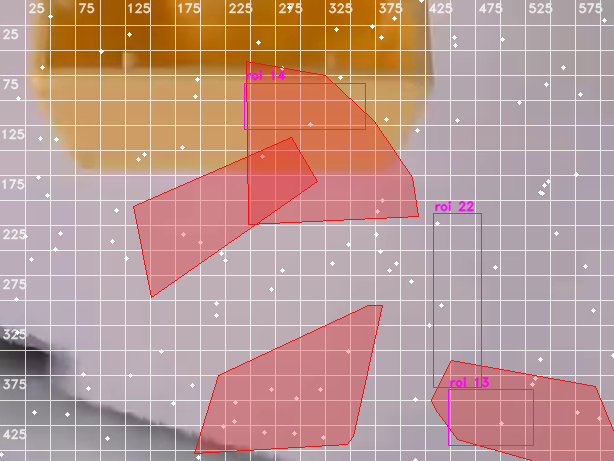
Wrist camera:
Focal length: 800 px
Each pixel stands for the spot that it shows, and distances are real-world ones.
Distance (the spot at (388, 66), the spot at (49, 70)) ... 3 cm
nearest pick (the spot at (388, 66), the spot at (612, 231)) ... the spot at (388, 66)
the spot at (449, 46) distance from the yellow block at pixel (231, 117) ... 25 cm
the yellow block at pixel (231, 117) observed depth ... 7 cm
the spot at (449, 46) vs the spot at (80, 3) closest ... the spot at (80, 3)
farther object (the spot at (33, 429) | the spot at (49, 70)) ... the spot at (33, 429)
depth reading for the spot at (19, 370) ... 44 cm
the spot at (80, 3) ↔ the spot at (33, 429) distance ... 42 cm
